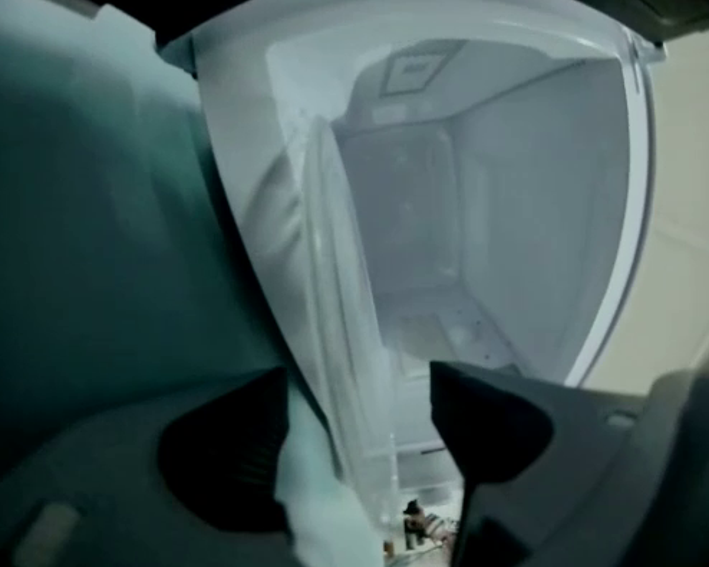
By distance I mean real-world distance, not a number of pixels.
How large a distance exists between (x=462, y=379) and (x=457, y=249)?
1.074 feet

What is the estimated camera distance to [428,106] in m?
0.227

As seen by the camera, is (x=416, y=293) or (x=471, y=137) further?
(x=416, y=293)

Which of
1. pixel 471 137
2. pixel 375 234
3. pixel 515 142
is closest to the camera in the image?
pixel 515 142

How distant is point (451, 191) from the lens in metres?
0.308

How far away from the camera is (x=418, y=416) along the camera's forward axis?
0.211 metres

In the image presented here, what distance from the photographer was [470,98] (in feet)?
0.586

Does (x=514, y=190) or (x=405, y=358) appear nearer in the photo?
(x=514, y=190)

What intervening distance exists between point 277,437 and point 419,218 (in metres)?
0.335

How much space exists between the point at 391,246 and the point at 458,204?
0.428 ft

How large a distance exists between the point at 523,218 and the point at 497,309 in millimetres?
132

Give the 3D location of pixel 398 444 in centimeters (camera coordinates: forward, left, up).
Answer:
(19.8, -4.5, -16.8)

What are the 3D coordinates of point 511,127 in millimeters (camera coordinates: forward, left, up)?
(156, -159, 154)

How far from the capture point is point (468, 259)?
32.5 centimetres

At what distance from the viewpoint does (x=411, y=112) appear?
0.242 m

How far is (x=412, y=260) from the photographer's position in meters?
0.365

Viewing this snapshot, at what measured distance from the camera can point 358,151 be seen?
0.293 m
